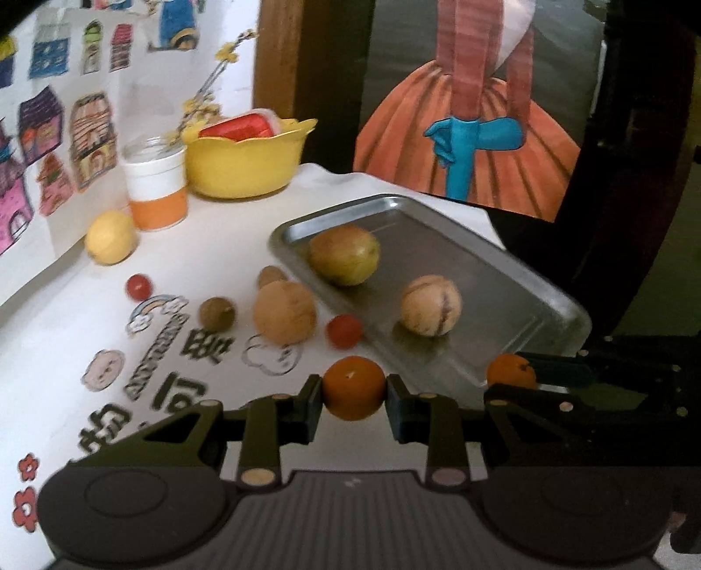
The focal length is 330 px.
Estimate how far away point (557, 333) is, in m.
0.259
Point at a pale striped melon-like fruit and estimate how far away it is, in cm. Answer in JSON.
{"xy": [432, 305], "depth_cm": 22.6}
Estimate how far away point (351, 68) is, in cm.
59.5
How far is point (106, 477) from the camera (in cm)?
4.5
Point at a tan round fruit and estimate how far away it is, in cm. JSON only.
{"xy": [285, 318], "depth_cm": 20.9}
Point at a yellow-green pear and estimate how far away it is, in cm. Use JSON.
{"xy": [344, 253], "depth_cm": 25.6}
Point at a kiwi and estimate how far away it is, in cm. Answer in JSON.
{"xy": [216, 312], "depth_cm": 21.6}
